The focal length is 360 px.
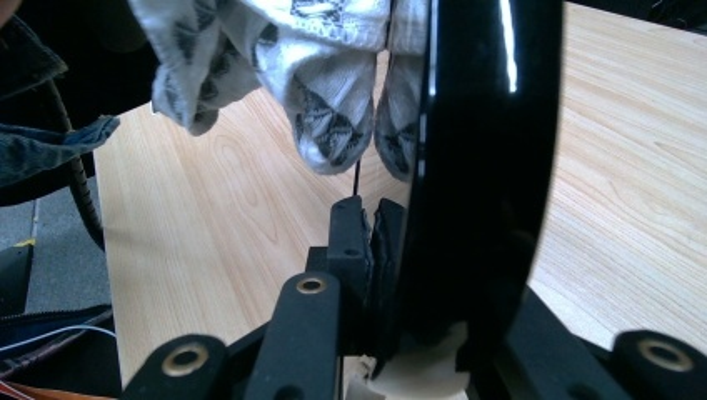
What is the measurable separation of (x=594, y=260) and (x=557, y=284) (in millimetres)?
31

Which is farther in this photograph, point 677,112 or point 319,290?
point 677,112

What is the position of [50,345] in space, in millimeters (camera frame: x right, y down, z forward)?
(-250, 121, 298)

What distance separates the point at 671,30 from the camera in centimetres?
38.8

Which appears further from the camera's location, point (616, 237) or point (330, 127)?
point (616, 237)

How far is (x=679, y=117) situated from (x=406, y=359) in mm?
367

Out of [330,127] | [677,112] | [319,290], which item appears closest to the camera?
[319,290]

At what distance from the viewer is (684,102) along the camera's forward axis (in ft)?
1.021

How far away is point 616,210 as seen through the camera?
0.820 feet

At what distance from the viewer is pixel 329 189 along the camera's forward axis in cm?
30.8

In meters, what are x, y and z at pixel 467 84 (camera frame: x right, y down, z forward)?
(0.014, -0.014, 0.043)

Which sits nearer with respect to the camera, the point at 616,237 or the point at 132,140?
the point at 616,237

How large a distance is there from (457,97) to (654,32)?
19.64 inches

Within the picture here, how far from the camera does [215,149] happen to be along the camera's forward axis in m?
0.374

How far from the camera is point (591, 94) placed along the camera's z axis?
0.338m

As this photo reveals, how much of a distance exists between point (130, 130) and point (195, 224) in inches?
7.99

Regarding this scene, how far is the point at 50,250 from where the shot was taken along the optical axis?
1.297 m

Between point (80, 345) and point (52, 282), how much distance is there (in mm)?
1187

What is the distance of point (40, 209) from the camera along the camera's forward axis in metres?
1.469

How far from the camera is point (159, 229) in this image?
0.308m

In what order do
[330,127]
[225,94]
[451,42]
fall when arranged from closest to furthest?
[451,42], [330,127], [225,94]

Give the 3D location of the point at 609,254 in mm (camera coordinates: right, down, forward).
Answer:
(164, 35, 229)

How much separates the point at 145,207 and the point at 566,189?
0.354m
